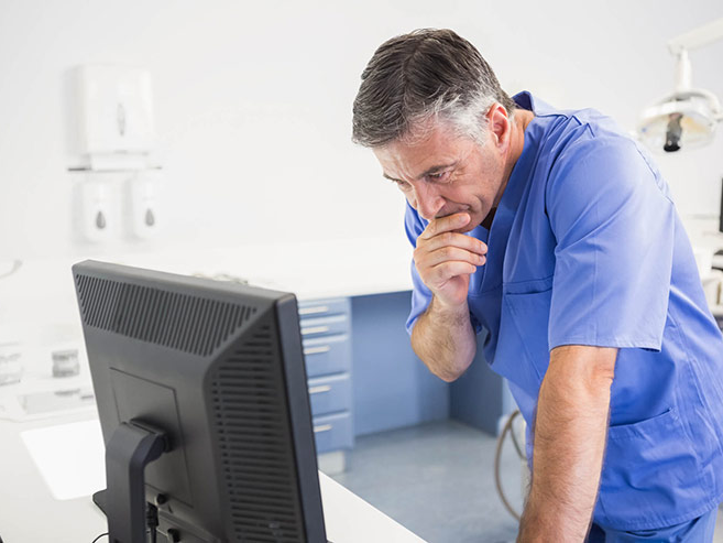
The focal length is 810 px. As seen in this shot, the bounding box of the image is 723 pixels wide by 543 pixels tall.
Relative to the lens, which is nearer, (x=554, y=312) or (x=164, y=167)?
(x=554, y=312)

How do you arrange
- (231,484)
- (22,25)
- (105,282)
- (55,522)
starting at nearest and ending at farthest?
(231,484) → (105,282) → (55,522) → (22,25)

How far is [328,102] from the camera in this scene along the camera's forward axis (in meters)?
4.26

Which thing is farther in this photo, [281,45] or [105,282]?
[281,45]

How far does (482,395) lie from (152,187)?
1.97m

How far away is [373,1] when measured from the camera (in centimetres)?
432

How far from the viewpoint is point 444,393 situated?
4.48m

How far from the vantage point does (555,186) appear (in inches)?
46.4

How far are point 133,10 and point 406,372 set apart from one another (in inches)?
89.0

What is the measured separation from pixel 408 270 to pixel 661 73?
8.50ft

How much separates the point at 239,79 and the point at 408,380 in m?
1.80

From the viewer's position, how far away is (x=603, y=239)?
1.08 metres

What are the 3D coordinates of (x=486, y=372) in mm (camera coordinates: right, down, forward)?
(647, 522, 4162)

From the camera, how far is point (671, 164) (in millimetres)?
5696

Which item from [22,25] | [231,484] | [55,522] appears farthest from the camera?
[22,25]

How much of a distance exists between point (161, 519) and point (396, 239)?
3.64 m

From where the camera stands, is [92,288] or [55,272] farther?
[55,272]

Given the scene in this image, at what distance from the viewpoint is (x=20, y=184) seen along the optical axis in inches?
140

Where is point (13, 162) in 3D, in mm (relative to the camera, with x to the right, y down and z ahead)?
(-1515, -475, 3525)

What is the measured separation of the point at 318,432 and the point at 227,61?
6.05 feet

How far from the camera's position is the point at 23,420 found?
6.27ft

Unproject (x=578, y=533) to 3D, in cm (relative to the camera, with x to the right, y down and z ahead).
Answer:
(28, 34, 105)

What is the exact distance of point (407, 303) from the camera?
4.30m
